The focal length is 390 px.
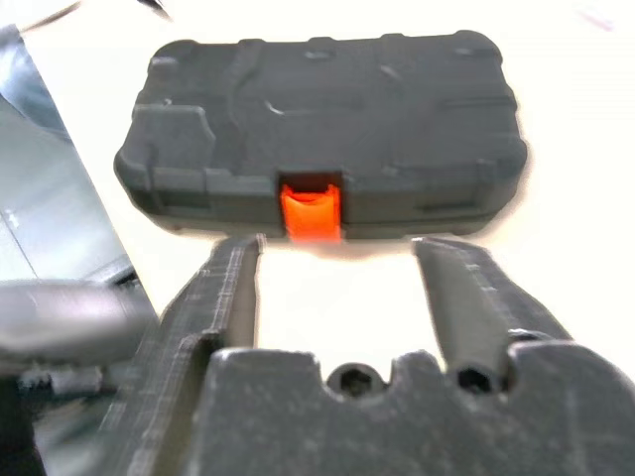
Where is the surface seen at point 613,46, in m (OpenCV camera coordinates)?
(0.238, -0.151, 0.317)

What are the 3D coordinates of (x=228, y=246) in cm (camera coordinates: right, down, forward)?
(-1.9, 0.2, 8.9)

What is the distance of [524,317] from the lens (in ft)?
0.223

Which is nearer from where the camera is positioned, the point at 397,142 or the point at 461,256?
the point at 461,256

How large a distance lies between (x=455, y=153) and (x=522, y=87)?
149 millimetres

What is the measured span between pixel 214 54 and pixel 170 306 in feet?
0.762

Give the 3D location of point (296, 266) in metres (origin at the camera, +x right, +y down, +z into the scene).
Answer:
(-0.011, 0.018, 0.238)

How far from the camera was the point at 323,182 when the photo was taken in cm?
20.2

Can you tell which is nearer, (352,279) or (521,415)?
(521,415)

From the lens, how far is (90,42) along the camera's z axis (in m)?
0.376

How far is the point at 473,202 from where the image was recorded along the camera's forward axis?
0.676 ft

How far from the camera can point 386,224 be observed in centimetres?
21.6

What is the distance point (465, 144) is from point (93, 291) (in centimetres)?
43.9

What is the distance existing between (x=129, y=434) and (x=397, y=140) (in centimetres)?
18.5

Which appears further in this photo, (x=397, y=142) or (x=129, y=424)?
(x=397, y=142)

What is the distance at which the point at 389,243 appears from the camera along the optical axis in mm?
240

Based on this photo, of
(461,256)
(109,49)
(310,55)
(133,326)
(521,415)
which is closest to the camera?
(521,415)

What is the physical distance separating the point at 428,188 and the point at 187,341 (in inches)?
6.26

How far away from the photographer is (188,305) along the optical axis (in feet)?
0.228

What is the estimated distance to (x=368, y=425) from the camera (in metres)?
0.050

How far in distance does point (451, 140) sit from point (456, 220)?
0.140ft

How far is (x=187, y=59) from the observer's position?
0.257 m

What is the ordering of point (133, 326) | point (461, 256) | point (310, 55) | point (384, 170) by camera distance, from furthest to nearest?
point (133, 326)
point (310, 55)
point (384, 170)
point (461, 256)
